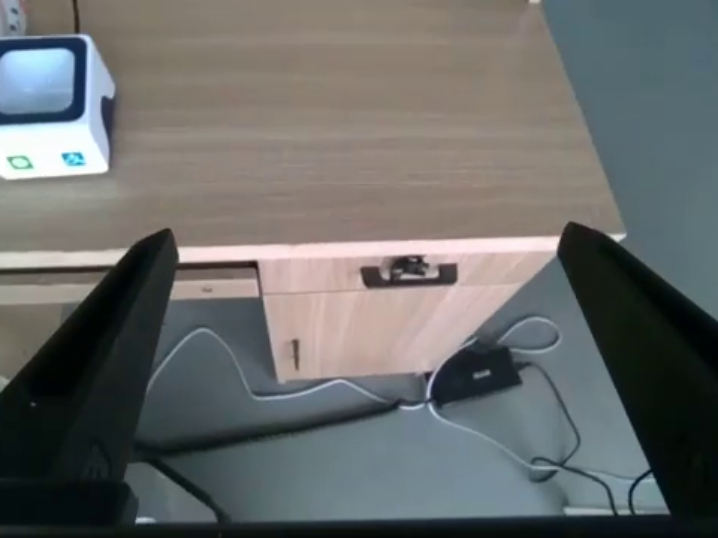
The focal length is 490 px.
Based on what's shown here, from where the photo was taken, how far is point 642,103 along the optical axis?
1.502 m

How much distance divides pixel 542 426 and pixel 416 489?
1.078 feet

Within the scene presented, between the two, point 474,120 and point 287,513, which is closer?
point 474,120

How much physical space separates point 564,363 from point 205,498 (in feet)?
2.849

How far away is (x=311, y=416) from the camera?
42.27 inches

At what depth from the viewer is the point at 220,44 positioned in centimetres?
52.8

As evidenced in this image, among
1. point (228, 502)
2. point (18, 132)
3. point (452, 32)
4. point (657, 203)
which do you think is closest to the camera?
point (18, 132)

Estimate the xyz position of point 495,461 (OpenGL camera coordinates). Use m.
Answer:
(0.301, -0.425, -1.103)

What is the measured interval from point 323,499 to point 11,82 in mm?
919

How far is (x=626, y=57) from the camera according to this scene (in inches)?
61.28

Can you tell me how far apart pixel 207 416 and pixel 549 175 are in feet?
2.759

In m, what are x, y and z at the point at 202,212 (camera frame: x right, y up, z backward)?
(-0.148, 0.053, -0.453)

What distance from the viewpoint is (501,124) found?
54.0cm

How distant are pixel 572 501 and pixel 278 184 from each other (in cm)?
101.1

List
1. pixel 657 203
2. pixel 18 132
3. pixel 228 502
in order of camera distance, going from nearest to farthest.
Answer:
pixel 18 132
pixel 228 502
pixel 657 203

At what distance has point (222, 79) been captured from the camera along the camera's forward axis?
513 millimetres

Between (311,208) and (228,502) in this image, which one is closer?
(311,208)

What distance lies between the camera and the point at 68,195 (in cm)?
43.8

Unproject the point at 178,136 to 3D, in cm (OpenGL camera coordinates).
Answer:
(-18.1, 13.3, -47.9)

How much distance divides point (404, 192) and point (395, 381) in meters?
0.724

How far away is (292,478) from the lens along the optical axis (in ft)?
3.350

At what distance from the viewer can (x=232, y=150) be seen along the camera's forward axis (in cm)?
48.4

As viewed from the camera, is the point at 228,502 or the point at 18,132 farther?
the point at 228,502
